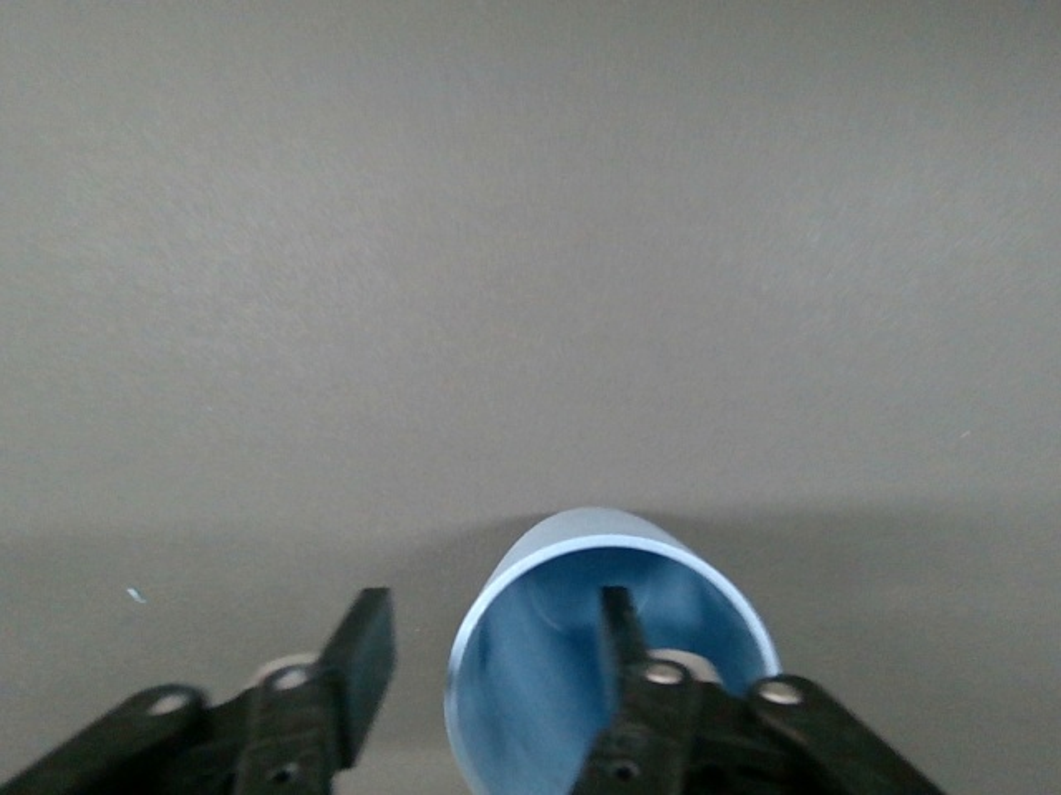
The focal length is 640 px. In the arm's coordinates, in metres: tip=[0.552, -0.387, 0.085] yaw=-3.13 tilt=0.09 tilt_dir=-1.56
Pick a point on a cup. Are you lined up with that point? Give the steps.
Cup: pixel (531, 671)
Where the gripper would land: (504, 593)
Offset right in the picture ≈ 0.009 m
Offset up in the picture ≈ -0.020 m
Picture right, in the arm's axes = (cos(yaw), sin(yaw)) = (cos(-3.13), sin(-3.13)) = (-1.000, -0.012)
Picture up, in the arm's axes = (-sin(yaw), cos(yaw)) = (0.012, -1.000)
Move = offset right × picture right + offset up × picture up = 0.009 × (-1.000, -0.012) + (-0.020) × (0.012, -1.000) = (-0.009, 0.020) m
Goal = tip + move = (0.552, -0.387) + (-0.009, 0.020) = (0.543, -0.367) m
Distance to move = √((-0.009)² + 0.020²) = 0.022 m
Lined up (within 0.02 m)? 0.022 ≥ 0.02, so no
